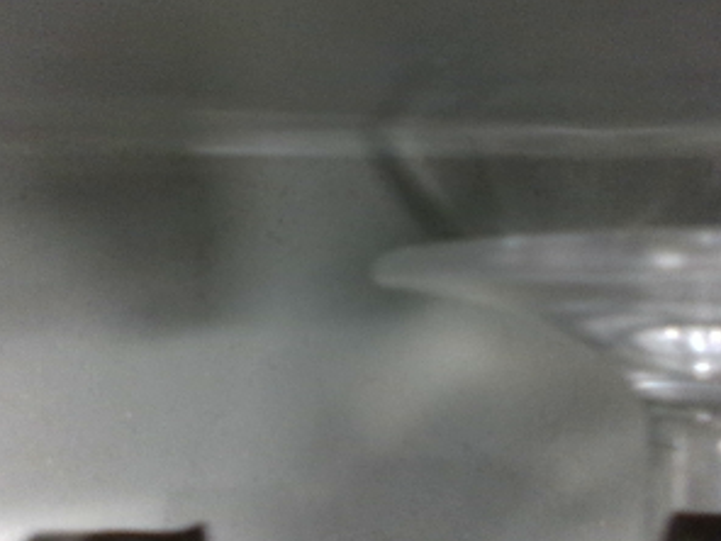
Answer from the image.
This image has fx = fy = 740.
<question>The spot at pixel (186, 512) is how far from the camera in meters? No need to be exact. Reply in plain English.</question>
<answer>The camera depth at the spot at pixel (186, 512) is 0.10 meters.</answer>
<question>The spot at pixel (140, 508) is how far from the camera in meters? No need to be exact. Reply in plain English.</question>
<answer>Seen from the camera, the spot at pixel (140, 508) lies at a depth of 0.10 meters.</answer>
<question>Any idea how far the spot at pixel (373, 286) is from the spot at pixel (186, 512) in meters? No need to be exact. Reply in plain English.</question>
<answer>The vector from the spot at pixel (373, 286) to the spot at pixel (186, 512) has a length of 0.04 meters.</answer>
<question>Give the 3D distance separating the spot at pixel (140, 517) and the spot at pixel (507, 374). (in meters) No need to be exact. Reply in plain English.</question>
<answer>A straight line from the spot at pixel (140, 517) to the spot at pixel (507, 374) would be 0.05 meters long.</answer>
